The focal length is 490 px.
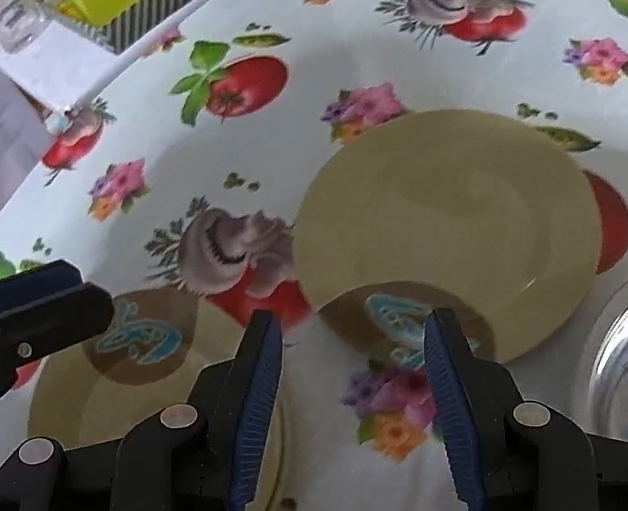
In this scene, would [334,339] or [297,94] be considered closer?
[334,339]

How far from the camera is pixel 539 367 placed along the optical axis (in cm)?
19.6

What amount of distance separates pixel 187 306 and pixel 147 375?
0.04 m

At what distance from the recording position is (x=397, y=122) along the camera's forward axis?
26.4 cm

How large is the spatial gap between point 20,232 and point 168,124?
0.15 metres

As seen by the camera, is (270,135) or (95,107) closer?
(270,135)

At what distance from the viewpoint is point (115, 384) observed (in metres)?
0.24

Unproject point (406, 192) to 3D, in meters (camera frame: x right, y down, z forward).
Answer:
(0.048, -0.033, 0.249)

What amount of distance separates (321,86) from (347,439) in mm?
230

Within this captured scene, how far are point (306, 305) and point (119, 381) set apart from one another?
10.7 centimetres

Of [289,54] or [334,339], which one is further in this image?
[289,54]

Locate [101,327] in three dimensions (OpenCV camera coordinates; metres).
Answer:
(-0.075, 0.027, 0.160)

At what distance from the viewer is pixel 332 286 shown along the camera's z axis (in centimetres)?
22.5

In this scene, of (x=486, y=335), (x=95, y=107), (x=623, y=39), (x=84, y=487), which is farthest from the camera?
(x=95, y=107)

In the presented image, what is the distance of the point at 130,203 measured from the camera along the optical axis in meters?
0.32

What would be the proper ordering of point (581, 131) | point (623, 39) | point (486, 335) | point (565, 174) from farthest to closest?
point (623, 39) > point (581, 131) > point (565, 174) > point (486, 335)

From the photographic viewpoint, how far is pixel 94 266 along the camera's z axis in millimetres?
299

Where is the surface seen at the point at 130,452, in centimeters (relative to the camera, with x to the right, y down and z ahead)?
(-3.1, 3.4, 7.3)

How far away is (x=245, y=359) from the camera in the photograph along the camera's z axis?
0.10m

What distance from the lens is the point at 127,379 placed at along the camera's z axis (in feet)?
0.77

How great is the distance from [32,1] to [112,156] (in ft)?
1.36

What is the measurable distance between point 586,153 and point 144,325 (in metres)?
0.26

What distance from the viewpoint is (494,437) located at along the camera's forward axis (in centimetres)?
7.9
